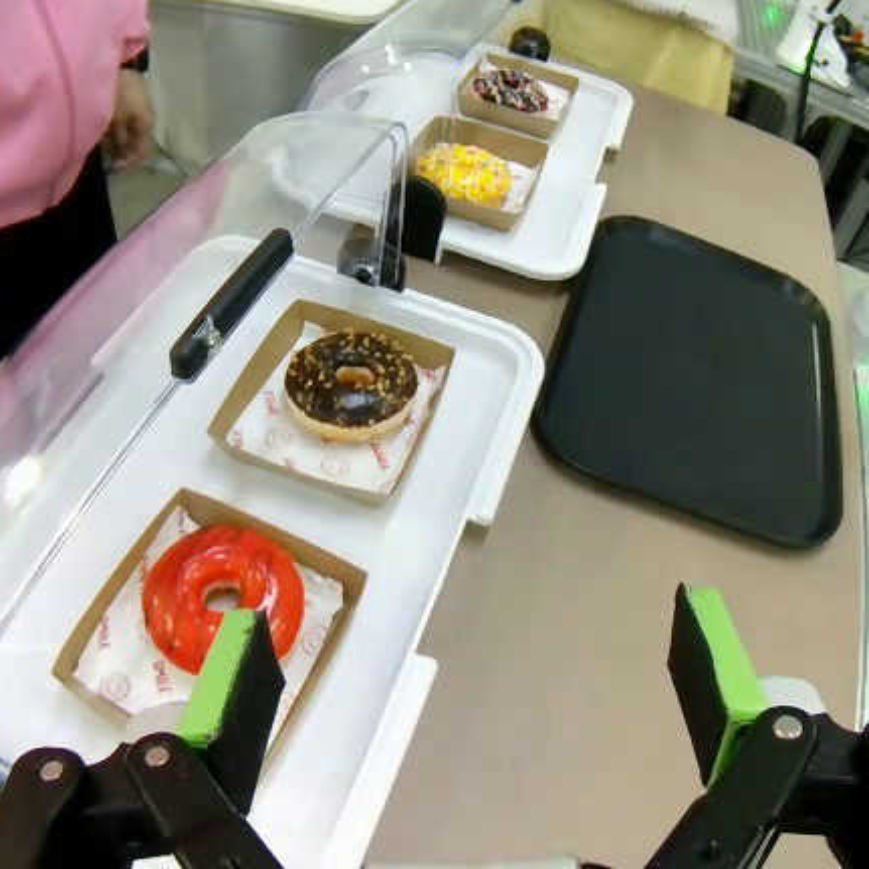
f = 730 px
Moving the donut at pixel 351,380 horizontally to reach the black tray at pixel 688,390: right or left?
Right
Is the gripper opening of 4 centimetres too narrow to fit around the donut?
Yes
